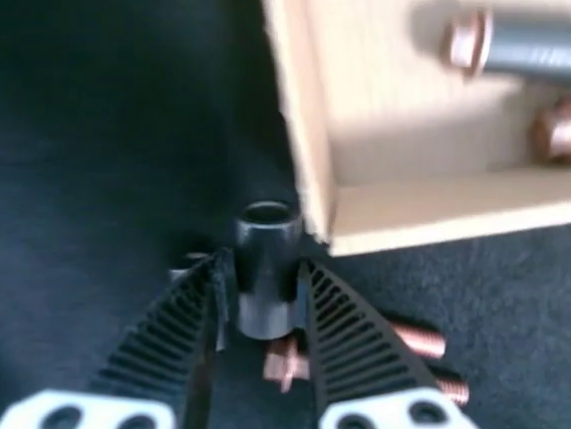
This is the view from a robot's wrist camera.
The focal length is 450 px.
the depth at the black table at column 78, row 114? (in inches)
6.7
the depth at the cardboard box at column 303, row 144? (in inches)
4.8
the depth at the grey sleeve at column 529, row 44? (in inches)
5.3
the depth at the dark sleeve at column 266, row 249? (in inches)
4.8
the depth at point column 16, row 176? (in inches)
7.3
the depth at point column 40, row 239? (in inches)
7.6
